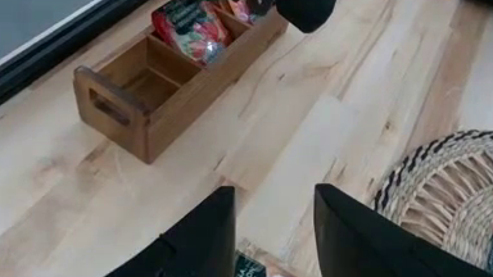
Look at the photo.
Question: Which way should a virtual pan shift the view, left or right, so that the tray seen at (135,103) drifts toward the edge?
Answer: right

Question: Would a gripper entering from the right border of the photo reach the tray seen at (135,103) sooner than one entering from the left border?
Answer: no

